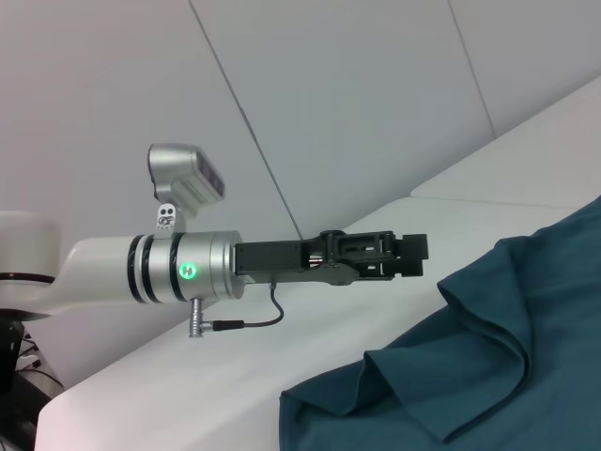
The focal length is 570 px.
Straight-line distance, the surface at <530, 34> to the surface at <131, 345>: 82 cm.
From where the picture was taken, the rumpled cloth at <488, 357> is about 41 cm away.
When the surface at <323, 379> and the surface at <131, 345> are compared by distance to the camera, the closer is the surface at <323, 379>.
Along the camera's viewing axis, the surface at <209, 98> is 82 cm out.
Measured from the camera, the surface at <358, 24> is 88 cm away.
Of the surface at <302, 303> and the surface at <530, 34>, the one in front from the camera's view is the surface at <302, 303>.
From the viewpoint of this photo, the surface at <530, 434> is 34 cm away.
